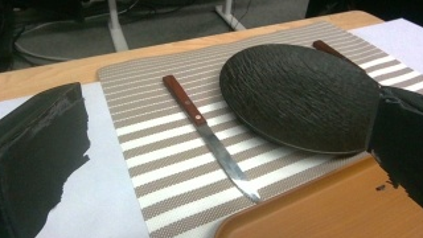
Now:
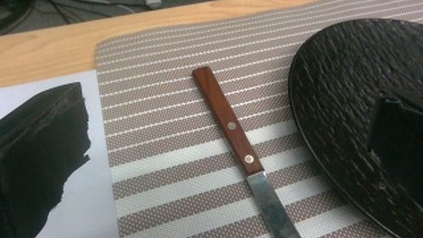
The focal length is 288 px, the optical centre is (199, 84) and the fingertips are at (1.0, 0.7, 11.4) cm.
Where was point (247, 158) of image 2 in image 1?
[197, 116]
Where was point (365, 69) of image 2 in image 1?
[267, 71]
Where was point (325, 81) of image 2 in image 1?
[243, 77]
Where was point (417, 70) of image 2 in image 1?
[298, 71]
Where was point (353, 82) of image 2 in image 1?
[260, 78]
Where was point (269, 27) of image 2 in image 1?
[211, 54]
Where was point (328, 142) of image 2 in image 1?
[242, 105]
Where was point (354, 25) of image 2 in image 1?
[261, 48]
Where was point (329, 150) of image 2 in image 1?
[243, 108]
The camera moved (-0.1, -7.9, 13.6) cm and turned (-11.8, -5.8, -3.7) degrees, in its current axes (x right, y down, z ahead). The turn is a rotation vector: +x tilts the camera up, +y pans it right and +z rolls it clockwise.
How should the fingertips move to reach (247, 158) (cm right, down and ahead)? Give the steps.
In image 1: (197, 116)
Lens distortion: small
Without the rotation = (197, 116) rotated by (11.8, 5.8, 3.7) degrees = (226, 57)
Disparity in y = 57 - 158 = -101 px
Pixels from centre = 57 - 84 = -27 px
Depth = (focal length * move down - pixels from centre * move ahead) / disparity = (288 * (-7.9) - (-27) * 13.6) / (-101) = (-2275.2 - (-367.2)) / (-101) = -1908 / (-101) = 18.9 cm
Right of the camera = (x - centre x) * depth / focal length = (247 - 199) * 18.9 / 288 = 3.1 cm
Down from the camera = (y - centre y) * depth / focal length = (158 - 84) * 18.9 / 288 = 4.9 cm
Offset = (right, down, depth) - fingertips = (3.1, 4.9, 18.9) - (1.0, 0.7, 11.4) = (2.1, 4.2, 7.5) cm
Would the fingertips close on that exact spot? no
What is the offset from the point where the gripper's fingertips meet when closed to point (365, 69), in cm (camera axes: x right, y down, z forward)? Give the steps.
In image 1: (267, 71)
Lens distortion: small
Without the rotation = (267, 71) rotated by (11.8, 5.8, 3.7) degrees = (304, 15)
Disparity in x = 304 - 365 = -61 px
Pixels from centre = 304 - 199 = 105 px
Depth = (focal length * move right - pixels from centre * move ahead) / disparity = (288 * (-0.1) - 105 * 13.6) / (-61) = (-28.8 - 1428) / (-61) = -1456.8 / (-61) = 23.9 cm
Right of the camera = (x - centre x) * depth / focal length = (365 - 199) * 23.9 / 288 = 13.8 cm
Down from the camera = (y - centre y) * depth / focal length = (69 - 84) * 23.9 / 288 = -1.2 cm
Offset = (right, down, depth) - fingertips = (13.8, -1.2, 23.9) - (1.0, 0.7, 11.4) = (12.8, -1.9, 12.5) cm
Would the fingertips close on that exact spot? no
